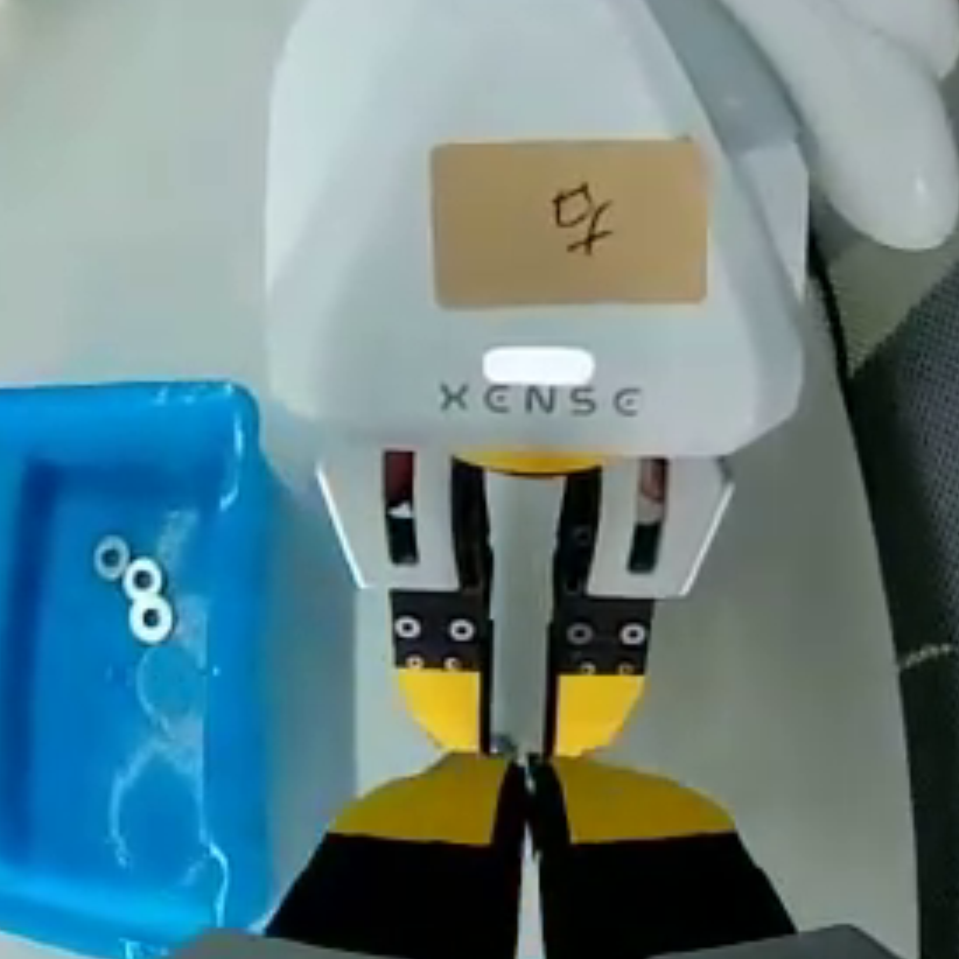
length of the tan rectangular paper sticker near (537, 222) ... 1 inch
closer to camera (the blue container near (78, 771) vs the tan rectangular paper sticker near (537, 222)) ... the tan rectangular paper sticker
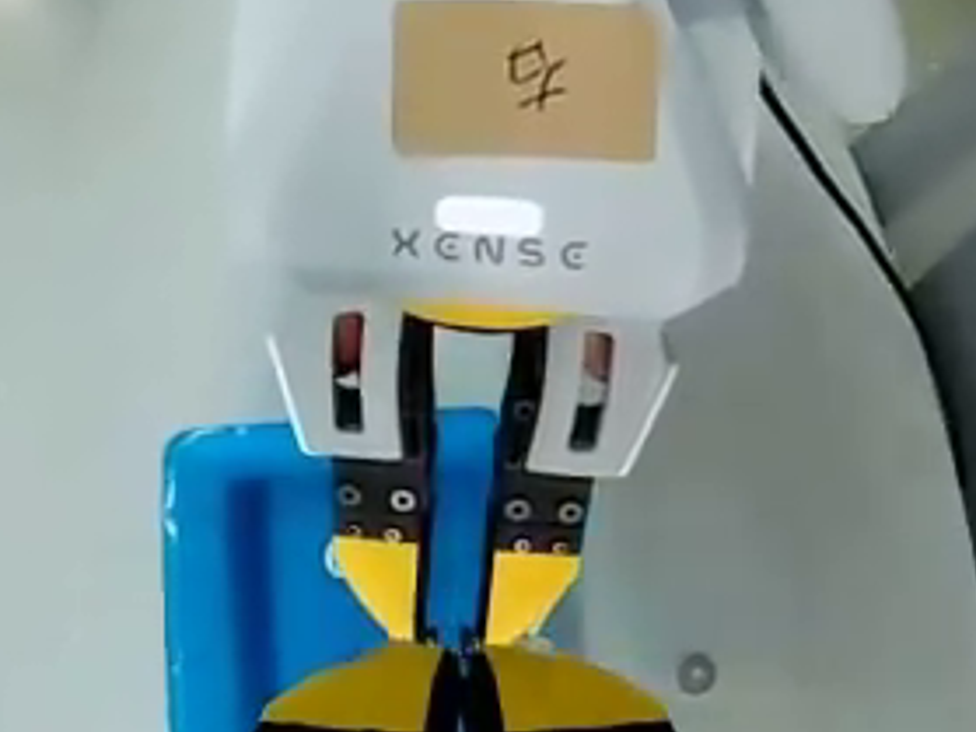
closer to camera (the tan rectangular paper sticker near (533, 82) vs the blue container near (260, 618)) ... the tan rectangular paper sticker
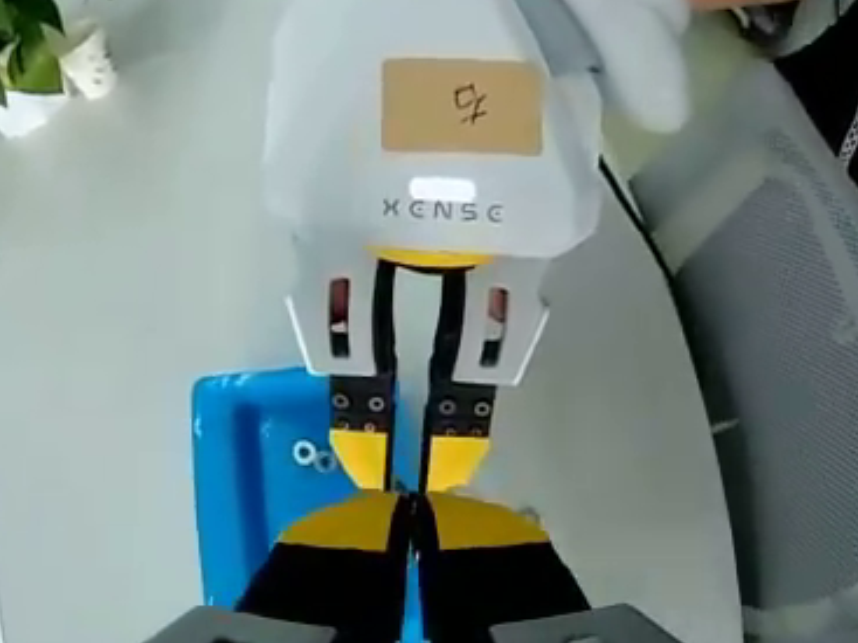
closer to camera (the blue container near (251, 419) vs the tan rectangular paper sticker near (443, 104)) ... the tan rectangular paper sticker
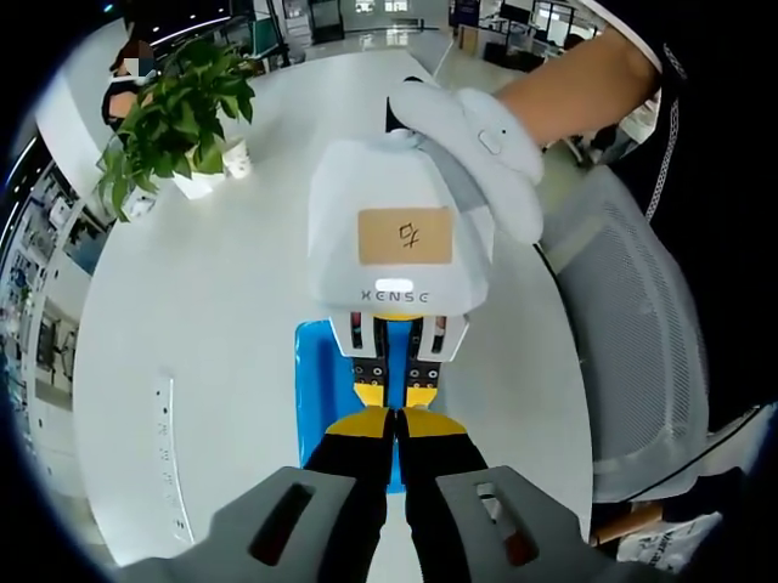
closer to camera (the blue container near (328, 397) vs the tan rectangular paper sticker near (395, 236)) ... the tan rectangular paper sticker
